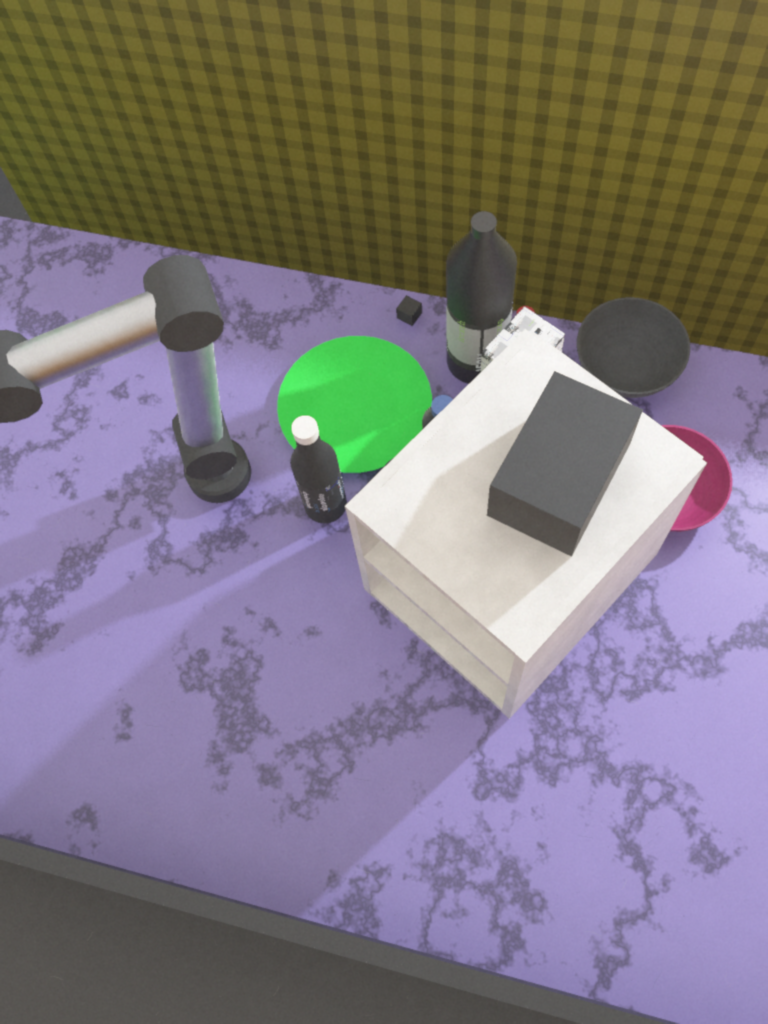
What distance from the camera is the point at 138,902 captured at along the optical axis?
6.677ft

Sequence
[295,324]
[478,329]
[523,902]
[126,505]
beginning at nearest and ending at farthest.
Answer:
[523,902]
[478,329]
[126,505]
[295,324]

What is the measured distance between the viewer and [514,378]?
1164mm

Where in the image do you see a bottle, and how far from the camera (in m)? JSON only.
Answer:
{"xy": [317, 473], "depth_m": 1.280}

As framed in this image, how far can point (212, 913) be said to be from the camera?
1.022 m

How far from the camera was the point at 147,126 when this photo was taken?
1802 millimetres

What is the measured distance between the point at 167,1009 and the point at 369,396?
1.270 meters

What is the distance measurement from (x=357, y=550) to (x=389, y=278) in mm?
954

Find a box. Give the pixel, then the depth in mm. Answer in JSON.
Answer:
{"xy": [562, 462], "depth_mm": 1033}

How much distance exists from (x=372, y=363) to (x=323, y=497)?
266 mm

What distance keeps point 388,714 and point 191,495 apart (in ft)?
1.365

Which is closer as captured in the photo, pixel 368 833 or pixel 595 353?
pixel 368 833

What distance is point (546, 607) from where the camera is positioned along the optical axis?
105.9 cm

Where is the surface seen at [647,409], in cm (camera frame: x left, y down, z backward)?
(-37.3, -14.5, -145.8)

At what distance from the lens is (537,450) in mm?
1039

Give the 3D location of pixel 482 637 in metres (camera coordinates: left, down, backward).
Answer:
(-0.114, 0.145, -1.190)

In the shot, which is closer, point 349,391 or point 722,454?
point 722,454

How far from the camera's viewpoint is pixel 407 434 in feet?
4.756

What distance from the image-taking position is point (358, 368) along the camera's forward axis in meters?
1.505
